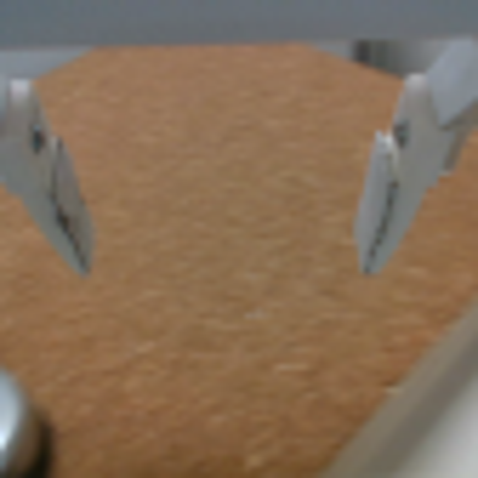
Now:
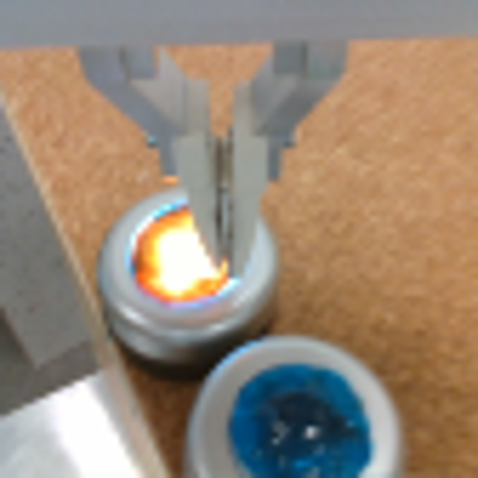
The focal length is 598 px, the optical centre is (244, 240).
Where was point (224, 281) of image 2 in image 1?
out of view
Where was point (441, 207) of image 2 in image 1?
[105, 246]
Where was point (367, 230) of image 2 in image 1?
[48, 280]
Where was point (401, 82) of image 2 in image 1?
[82, 164]
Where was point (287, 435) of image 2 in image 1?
out of view
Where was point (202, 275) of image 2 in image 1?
out of view
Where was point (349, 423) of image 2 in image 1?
out of view
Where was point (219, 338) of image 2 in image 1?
out of view
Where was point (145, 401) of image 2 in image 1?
out of view
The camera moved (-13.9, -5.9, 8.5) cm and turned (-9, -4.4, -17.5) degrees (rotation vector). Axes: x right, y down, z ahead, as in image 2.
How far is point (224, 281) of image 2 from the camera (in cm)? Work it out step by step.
In image 1: out of view, so can't triangulate
Depth by eye ~ 21.3 cm
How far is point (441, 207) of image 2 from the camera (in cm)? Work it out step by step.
In image 1: (105, 246)
Lens distortion: small
With the camera's turn undone = (105, 246) rotated by (9, 4.4, 17.5) degrees = (169, 118)
Parallax in x = 169 - 441 = -272 px
Pixels from centre = 169 - 244 = -75 px
Depth = (focal length * move right - pixels from centre * move ahead) / parallax = (598 * (-13.9) - (-75) * 8.5) / (-272) = (-8312.2 - (-637.5)) / (-272) = -7674.7 / (-272) = 28.2 cm
